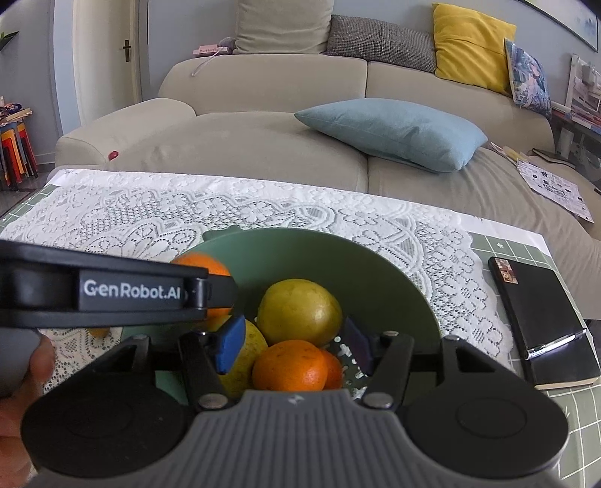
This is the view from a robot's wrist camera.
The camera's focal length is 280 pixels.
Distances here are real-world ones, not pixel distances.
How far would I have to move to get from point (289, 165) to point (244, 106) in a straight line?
28.0 inches.
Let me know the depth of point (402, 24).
35.5 inches.
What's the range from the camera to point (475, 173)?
23.1 inches.
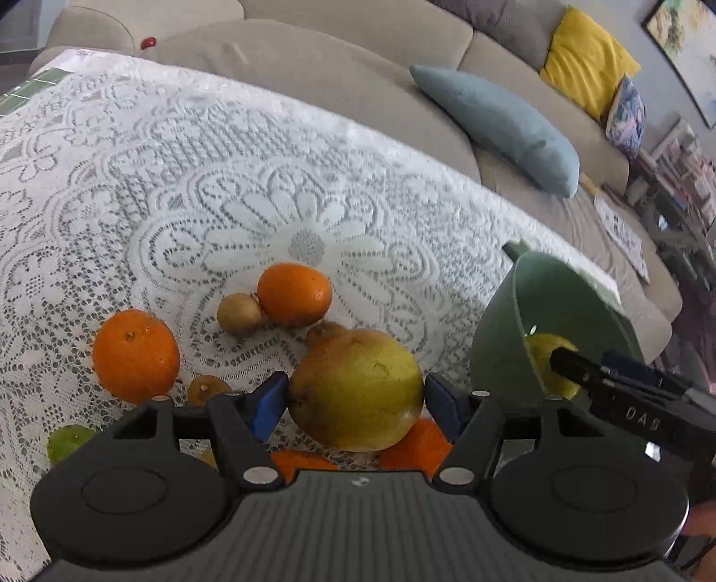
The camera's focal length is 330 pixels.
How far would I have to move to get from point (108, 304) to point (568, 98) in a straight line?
58.6 inches.
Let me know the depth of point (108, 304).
6.4 inches.
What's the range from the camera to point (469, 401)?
4.2 inches.
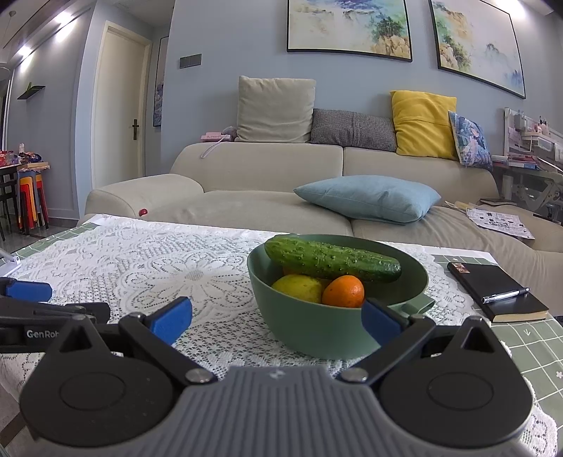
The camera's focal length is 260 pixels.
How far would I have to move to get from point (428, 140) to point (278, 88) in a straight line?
35.1 inches.
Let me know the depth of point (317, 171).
52.1 inches.
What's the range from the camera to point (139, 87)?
98.2 inches.
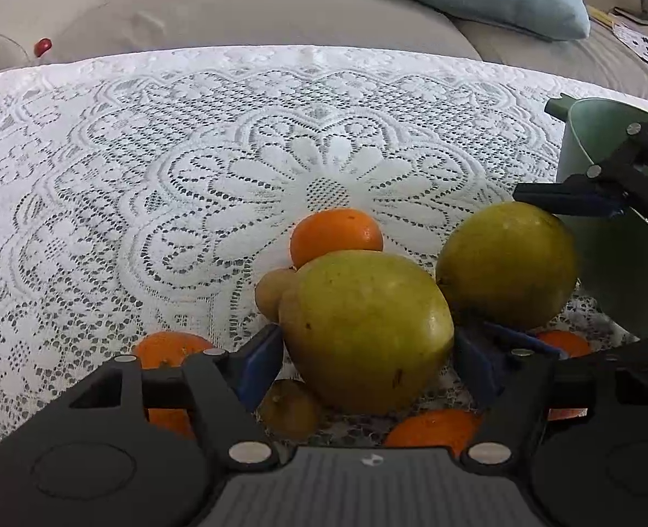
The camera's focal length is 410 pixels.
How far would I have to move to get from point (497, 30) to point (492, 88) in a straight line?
12.0 inches.
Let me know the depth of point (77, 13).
23.4 inches.
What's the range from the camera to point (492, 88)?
15.8 inches.
